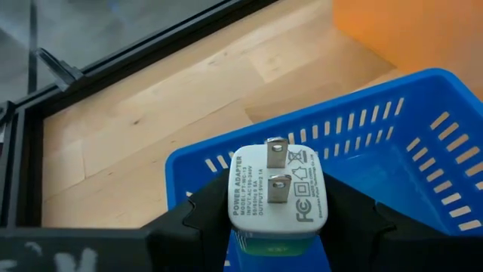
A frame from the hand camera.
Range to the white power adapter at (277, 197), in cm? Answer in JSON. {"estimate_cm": 7.6}
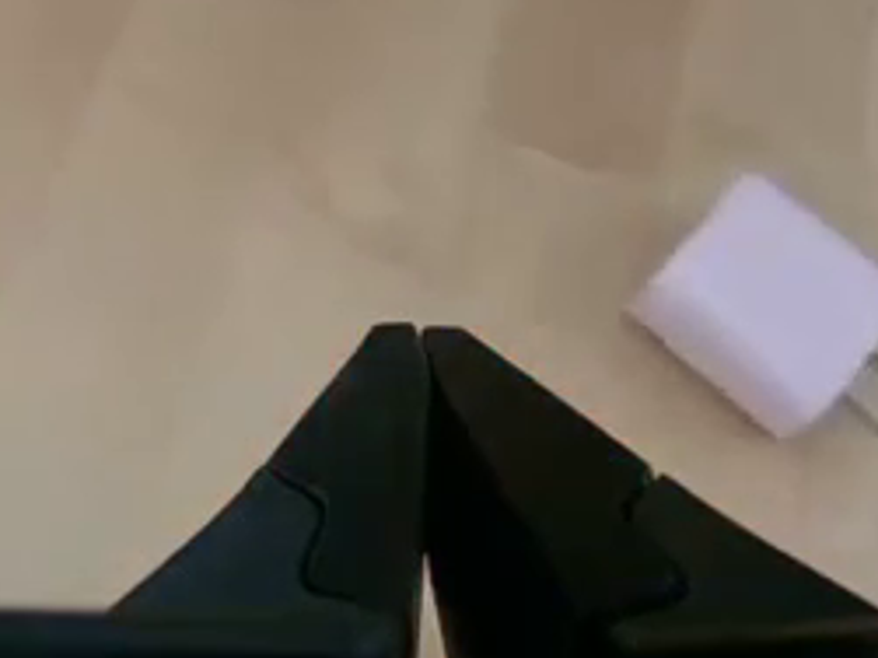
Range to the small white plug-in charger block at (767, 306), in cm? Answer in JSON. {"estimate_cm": 23.7}
